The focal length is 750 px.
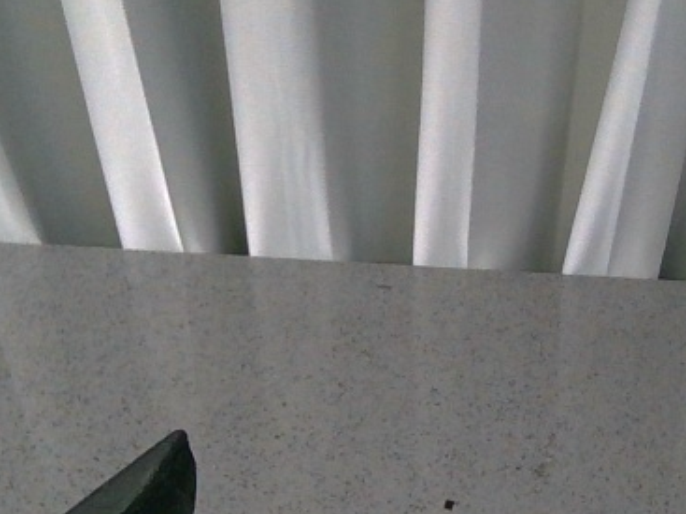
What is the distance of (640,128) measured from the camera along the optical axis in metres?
0.56

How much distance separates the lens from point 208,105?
0.67 m

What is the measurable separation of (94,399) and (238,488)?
0.463 ft

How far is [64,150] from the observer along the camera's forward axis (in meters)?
0.72

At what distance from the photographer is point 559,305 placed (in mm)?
610

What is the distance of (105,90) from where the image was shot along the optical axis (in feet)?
2.08

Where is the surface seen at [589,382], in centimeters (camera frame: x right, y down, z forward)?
(17.8, 9.0, 51.7)

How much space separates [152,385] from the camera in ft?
1.76

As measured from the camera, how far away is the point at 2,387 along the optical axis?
543 millimetres

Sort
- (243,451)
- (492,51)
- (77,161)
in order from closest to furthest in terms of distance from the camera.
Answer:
(243,451) < (492,51) < (77,161)

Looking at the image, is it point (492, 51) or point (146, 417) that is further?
point (492, 51)

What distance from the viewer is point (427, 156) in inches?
24.18

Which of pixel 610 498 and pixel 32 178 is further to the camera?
pixel 32 178

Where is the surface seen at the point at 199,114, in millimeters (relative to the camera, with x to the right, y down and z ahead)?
(-121, -121, 666)

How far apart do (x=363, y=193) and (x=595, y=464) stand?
329mm

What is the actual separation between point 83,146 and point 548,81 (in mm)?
413

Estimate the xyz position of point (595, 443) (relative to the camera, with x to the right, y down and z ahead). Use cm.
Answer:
(16.3, 12.1, 46.1)

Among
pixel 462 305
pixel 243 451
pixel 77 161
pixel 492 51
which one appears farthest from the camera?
pixel 77 161

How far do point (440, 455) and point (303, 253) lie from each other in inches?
11.16

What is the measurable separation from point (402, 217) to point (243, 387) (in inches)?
9.27

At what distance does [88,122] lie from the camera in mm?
685

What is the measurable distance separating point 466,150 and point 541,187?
98mm

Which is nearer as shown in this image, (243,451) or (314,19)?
(243,451)
